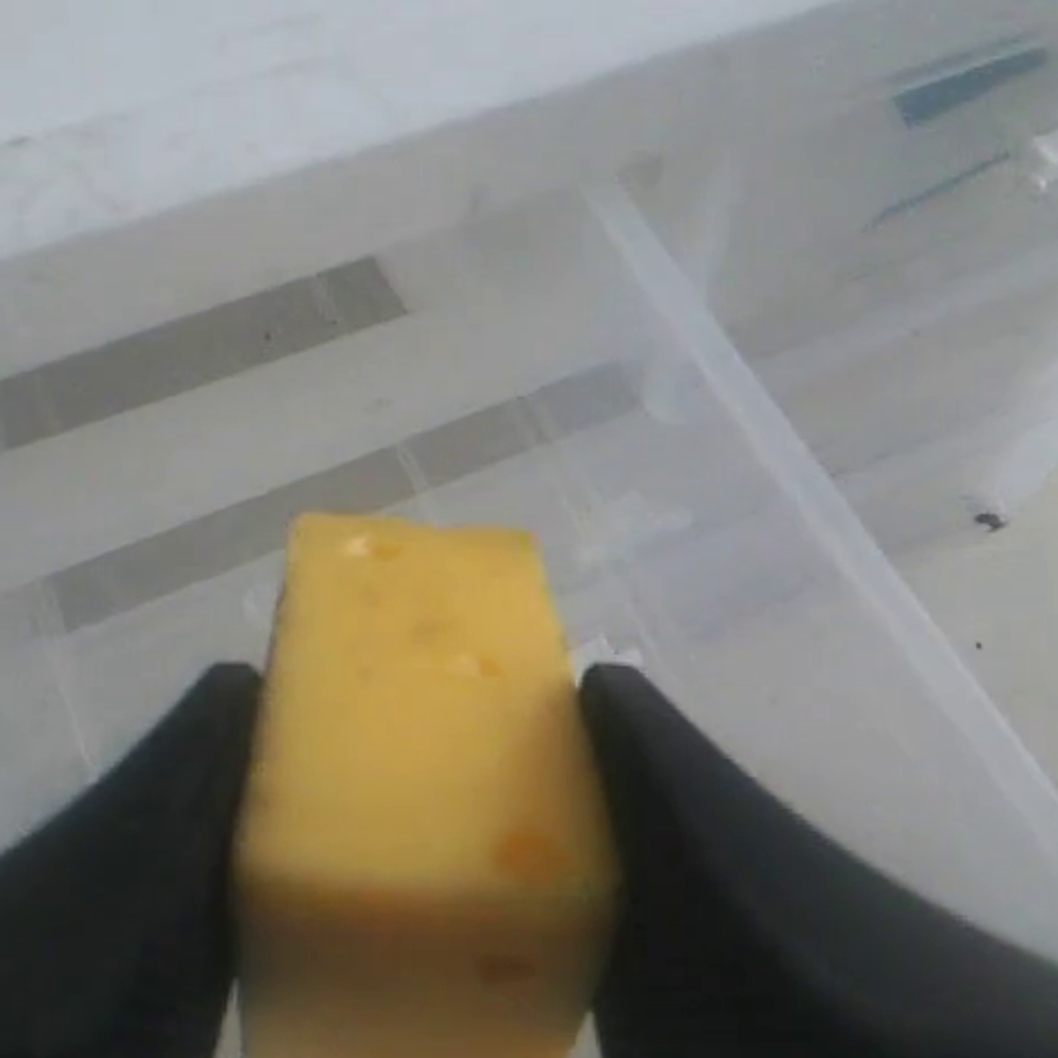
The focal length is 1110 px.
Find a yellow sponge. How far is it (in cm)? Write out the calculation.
Location: (422, 837)
Endpoints: (245, 799), (601, 799)
Apparent size = 601 - 245 = 356 px
Real size ~ 3.1 cm
Distance from the camera = focal length * real size / apparent size = 1110 * 3.1 / 356 = 9.7 cm
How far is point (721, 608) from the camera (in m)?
0.34
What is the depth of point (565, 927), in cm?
9.3
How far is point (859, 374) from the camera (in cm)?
26.0
